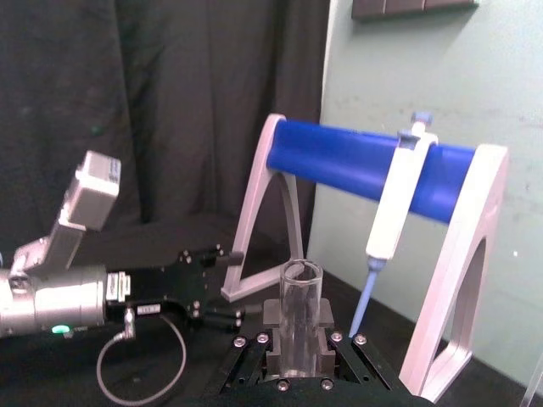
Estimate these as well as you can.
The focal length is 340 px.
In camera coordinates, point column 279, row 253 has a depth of 681 millimeters.
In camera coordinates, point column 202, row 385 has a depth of 377 millimeters.
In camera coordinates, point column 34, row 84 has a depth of 571 millimeters.
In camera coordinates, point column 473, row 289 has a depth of 363 millimeters.
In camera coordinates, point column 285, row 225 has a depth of 1023 millimeters.
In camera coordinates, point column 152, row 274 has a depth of 352 millimeters.
